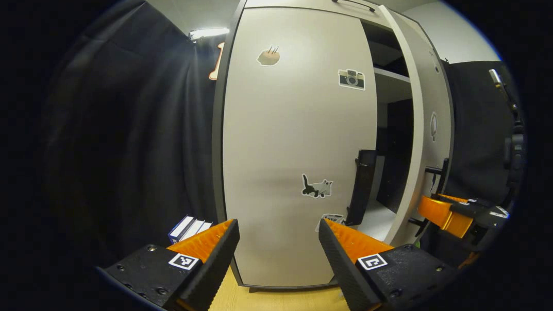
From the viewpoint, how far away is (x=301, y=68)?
22.7cm

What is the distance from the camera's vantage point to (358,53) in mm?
217

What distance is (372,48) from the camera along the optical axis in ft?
1.18

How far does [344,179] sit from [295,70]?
0.710ft

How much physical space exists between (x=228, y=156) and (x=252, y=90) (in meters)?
0.12

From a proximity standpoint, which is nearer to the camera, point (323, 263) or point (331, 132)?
point (331, 132)

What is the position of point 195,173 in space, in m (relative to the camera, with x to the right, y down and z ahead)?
(-0.473, 0.121, 0.871)

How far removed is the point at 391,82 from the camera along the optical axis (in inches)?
11.54

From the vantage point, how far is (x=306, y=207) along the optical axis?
0.26m

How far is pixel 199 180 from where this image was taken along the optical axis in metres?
0.89

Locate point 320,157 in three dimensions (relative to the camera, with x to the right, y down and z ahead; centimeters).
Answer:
(6.9, 0.4, 24.9)

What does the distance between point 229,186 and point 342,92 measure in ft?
0.83

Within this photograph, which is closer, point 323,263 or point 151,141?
point 323,263

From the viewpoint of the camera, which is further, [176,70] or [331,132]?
[176,70]

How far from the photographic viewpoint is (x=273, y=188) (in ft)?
0.85

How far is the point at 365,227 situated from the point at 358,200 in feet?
0.97

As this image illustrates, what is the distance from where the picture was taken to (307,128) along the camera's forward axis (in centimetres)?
24.2

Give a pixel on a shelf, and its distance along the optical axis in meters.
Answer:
[391, 74], 0.261 meters
